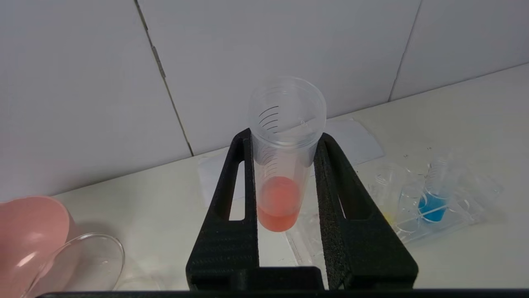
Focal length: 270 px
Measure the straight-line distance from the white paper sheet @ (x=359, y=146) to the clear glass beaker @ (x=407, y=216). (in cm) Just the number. 13.9
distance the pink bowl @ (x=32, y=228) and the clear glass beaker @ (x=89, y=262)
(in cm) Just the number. 9.4
